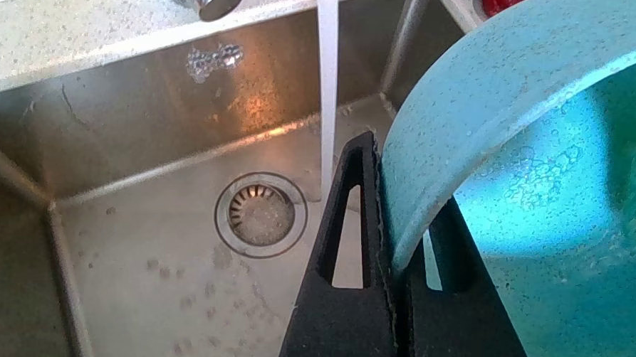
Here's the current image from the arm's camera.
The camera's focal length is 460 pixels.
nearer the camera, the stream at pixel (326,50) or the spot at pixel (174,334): stream at pixel (326,50)
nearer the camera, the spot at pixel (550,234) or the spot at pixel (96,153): spot at pixel (550,234)
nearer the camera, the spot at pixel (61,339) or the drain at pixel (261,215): spot at pixel (61,339)
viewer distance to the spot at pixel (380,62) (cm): 61.9
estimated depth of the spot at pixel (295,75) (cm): 56.3
